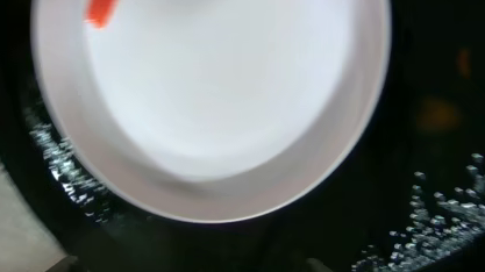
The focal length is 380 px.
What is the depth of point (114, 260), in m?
0.268
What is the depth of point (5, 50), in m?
0.260
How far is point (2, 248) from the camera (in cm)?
32.6
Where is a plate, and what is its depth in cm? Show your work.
Location: (216, 83)
Opposite edges: (37, 76), (384, 76)
Size in the image = 384 - 37 = 347 px
Physical size: about 19.4 cm
Depth = focal length * physical size / size in the image = 380 * 19.4 / 347 = 21.2 cm
